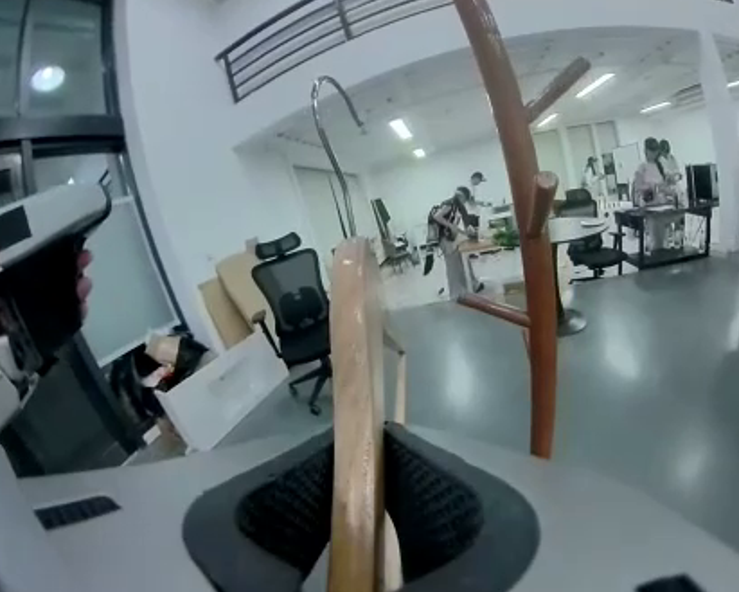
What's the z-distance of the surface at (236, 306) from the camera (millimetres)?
~2744 millimetres.
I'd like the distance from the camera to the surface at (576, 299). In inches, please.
~89.3 inches.
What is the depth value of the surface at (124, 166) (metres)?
~2.061 metres.
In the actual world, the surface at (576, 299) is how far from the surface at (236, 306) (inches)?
~135.7 inches.
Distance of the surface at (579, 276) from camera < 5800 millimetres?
Yes.
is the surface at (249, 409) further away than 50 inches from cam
Yes.
